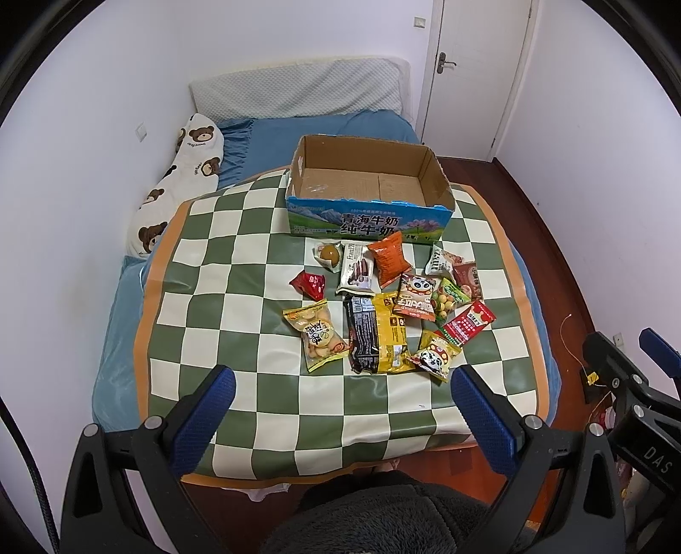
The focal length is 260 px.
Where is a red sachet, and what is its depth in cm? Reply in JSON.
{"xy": [309, 284], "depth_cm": 46.1}
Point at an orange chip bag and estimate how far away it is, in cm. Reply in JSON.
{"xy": [390, 259], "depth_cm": 46.7}
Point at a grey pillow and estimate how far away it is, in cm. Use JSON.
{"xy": [297, 91], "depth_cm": 135.1}
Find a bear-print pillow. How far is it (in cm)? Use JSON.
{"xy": [178, 187], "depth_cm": 100.9}
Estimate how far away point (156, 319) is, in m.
0.400
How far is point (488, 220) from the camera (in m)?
0.559
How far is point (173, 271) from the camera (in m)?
0.447
